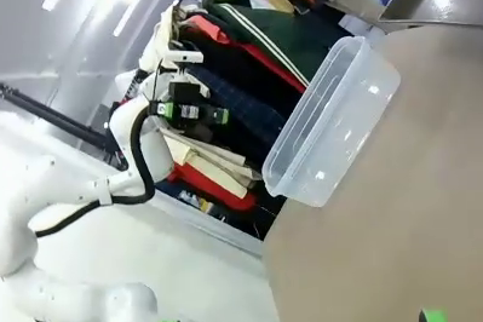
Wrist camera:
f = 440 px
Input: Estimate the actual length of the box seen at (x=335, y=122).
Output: I'd guess 297 millimeters.
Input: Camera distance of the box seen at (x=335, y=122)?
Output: That's 733 millimeters.
